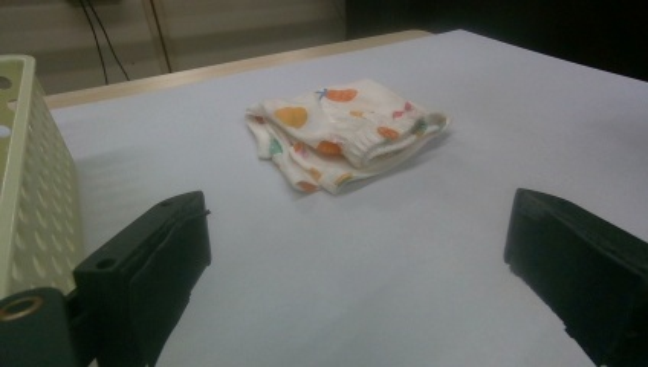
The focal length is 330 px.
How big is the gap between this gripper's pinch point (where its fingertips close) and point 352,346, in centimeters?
8.4

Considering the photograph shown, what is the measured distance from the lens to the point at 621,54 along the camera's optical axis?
2.108ft

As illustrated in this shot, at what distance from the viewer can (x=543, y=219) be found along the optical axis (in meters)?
0.074

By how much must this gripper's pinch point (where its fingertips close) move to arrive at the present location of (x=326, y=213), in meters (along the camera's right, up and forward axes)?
(-0.008, -0.013, 0.116)

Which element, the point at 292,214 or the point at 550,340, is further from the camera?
the point at 292,214

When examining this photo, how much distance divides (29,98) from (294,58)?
0.401 metres

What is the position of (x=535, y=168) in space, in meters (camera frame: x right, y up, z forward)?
(0.178, 0.012, 0.278)

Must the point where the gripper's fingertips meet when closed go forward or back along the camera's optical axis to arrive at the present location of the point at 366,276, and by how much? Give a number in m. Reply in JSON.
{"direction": "forward", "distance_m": 0.077}

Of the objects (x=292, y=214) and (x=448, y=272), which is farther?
(x=292, y=214)

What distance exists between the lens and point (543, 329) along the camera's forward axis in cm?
16.8

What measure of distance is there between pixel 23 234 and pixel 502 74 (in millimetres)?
503

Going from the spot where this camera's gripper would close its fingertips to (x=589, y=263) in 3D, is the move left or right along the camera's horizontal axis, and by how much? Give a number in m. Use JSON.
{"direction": "right", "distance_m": 0.041}

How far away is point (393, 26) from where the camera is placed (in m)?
1.383

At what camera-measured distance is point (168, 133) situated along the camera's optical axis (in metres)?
0.306

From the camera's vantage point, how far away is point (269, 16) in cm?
148.4

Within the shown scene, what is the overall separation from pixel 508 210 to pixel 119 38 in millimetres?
1391

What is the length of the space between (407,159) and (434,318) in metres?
0.144

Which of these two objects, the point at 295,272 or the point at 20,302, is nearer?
the point at 20,302

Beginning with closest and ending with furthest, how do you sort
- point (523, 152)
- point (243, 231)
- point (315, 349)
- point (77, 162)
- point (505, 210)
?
point (315, 349) → point (243, 231) → point (505, 210) → point (77, 162) → point (523, 152)

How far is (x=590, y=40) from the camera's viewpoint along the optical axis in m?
0.687

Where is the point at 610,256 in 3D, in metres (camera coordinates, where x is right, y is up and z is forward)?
(0.052, -0.013, 0.060)

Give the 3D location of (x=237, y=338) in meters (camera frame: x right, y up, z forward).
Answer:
(-0.042, -0.075, 0.160)

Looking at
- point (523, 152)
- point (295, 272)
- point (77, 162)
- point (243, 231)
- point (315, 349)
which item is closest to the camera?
point (315, 349)

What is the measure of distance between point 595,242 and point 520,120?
33.1 cm

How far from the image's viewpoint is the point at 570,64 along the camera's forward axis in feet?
1.576

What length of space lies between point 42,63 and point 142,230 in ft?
4.598

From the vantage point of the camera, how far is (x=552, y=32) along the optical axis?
75.6cm
